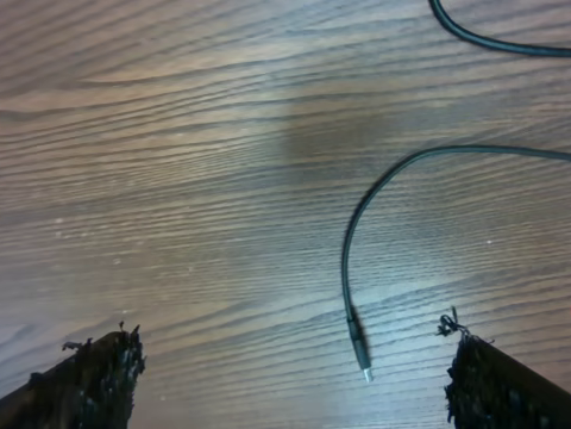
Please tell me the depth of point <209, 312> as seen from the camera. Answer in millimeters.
282 millimeters
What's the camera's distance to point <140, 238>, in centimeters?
27 centimeters
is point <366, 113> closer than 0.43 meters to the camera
yep
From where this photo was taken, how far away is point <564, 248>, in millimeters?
228 millimeters
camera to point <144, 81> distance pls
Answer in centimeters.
23 centimeters
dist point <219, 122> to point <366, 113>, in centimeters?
9 centimeters
